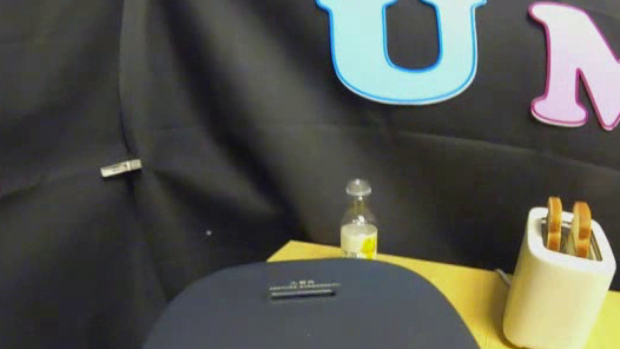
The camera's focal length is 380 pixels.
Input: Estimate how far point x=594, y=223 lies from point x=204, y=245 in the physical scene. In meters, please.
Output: Around 0.863 m, point to point.
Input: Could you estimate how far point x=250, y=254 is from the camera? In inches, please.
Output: The camera is 35.5 in from point x=250, y=254.
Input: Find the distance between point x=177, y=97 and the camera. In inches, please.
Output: Estimated at 35.2 in.
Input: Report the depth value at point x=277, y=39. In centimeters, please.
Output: Looks like 77.8 cm.
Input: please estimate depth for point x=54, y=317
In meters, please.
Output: I'd say 0.645 m.
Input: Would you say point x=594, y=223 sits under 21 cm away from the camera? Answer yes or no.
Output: no
